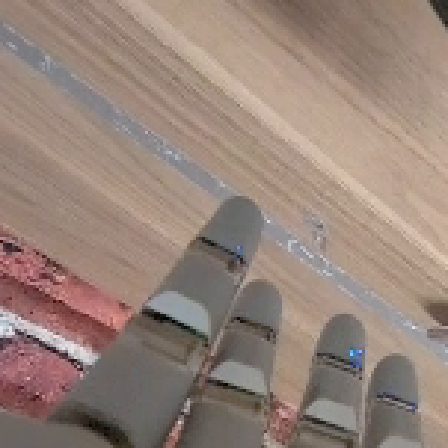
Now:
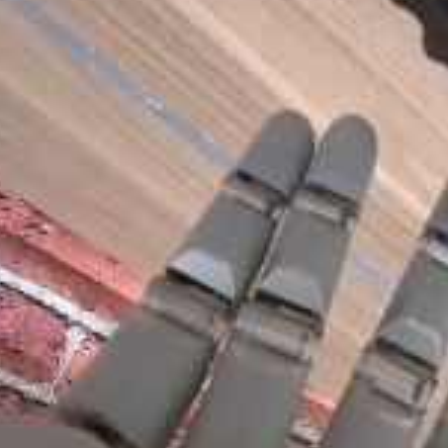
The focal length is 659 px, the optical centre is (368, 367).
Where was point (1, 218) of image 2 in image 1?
[16, 270]
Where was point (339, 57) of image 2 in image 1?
[345, 107]
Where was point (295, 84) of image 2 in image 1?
[304, 132]
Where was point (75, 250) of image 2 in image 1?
[87, 298]
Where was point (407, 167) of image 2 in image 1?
[408, 202]
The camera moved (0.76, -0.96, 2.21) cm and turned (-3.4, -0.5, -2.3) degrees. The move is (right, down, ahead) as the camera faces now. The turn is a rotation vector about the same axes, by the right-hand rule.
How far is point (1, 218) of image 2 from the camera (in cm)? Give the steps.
Match in image 1: (16, 270)
Lens distortion: small, but non-square pixels can throw off triangulation
Depth by eye ≈ 53.2 cm
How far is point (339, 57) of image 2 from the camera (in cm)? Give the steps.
Match in image 1: (345, 107)
Lens distortion: small, but non-square pixels can throw off triangulation
Depth by eye ≈ 23.5 cm
